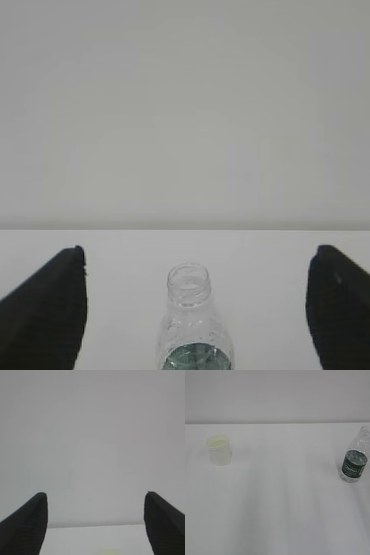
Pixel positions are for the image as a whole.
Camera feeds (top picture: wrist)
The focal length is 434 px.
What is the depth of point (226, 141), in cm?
58.6
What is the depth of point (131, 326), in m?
0.470
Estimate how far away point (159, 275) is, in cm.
54.1
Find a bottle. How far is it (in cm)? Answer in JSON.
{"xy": [193, 342], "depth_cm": 30.3}
